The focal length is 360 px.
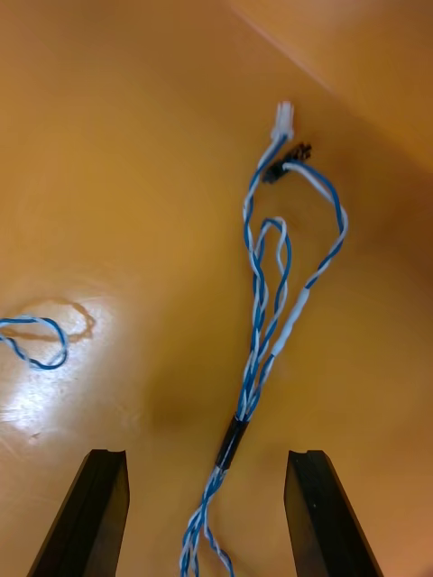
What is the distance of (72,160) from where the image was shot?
0.103 meters

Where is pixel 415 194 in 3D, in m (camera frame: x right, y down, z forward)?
(0.060, -0.027, 0.102)

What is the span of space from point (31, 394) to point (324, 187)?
115 mm

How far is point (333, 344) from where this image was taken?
11.3cm

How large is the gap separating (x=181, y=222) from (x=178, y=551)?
4.77 inches

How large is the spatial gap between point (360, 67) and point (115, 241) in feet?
0.273

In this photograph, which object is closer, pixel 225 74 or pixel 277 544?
pixel 225 74

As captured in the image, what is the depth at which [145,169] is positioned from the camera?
0.103m

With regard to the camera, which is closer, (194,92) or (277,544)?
(194,92)

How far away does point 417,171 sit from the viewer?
100mm

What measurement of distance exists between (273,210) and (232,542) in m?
0.120

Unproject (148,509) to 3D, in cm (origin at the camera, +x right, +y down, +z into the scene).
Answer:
(-2.2, 8.1, 12.8)

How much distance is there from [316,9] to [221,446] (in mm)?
131

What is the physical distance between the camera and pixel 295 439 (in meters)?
0.120

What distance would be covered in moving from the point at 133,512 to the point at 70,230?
0.337 feet

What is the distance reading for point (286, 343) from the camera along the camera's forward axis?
4.44 inches

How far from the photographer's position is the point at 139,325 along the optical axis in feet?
0.371

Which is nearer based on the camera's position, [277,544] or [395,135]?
[395,135]

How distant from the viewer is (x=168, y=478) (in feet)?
0.410

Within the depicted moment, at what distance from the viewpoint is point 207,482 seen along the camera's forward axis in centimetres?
12.1

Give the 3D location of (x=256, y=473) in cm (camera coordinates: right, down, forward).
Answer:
(1.7, 6.5, 12.4)
